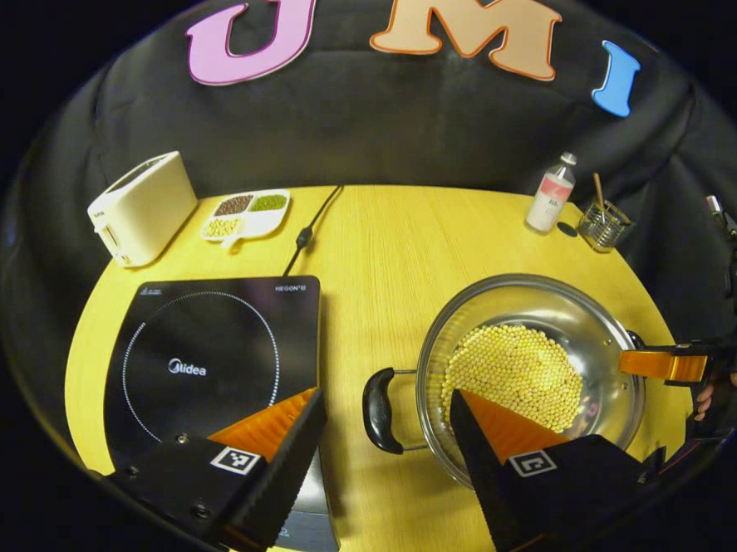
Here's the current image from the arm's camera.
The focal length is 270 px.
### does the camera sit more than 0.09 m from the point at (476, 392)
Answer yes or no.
Yes

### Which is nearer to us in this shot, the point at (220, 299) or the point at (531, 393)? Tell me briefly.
The point at (531, 393) is nearer.

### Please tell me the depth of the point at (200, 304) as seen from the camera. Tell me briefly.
0.253 m, roughly.

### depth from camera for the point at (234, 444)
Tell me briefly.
About 0.078 m from the camera.

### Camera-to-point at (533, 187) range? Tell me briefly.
The depth is 0.499 m.

